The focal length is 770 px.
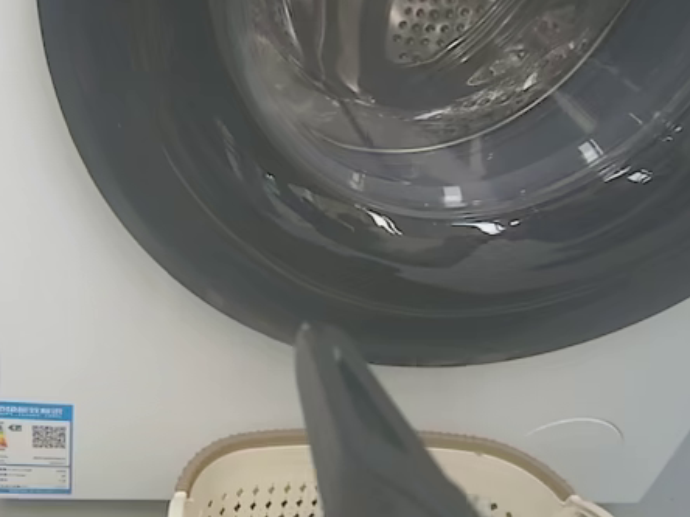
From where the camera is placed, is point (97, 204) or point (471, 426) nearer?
point (97, 204)

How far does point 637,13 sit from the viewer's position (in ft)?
1.644

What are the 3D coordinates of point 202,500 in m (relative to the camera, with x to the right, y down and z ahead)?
(-0.101, 0.173, 0.549)

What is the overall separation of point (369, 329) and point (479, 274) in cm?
7.6

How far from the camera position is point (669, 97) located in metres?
0.510

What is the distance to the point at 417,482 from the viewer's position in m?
0.089

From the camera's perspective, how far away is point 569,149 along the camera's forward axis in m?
0.529

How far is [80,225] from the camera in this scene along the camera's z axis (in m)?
0.451

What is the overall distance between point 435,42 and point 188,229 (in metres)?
0.197

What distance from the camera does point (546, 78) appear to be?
0.526 m

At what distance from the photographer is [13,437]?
546 mm

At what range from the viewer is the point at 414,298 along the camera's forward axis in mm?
509

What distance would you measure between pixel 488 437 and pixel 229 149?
0.355 metres

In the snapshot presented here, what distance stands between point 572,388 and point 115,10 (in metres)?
0.459

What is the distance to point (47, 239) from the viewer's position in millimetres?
451

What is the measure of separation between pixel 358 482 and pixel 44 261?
0.414 meters

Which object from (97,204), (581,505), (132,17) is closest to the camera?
(132,17)

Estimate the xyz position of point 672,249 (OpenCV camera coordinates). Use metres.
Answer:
(0.194, -0.006, 0.527)

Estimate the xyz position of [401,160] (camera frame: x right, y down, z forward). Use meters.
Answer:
(0.035, -0.064, 0.524)

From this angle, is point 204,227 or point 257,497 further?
point 257,497

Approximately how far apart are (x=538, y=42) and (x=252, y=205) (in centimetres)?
21.1

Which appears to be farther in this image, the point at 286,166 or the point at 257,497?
the point at 257,497

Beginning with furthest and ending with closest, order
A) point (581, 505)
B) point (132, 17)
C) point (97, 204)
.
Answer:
point (581, 505) > point (97, 204) > point (132, 17)
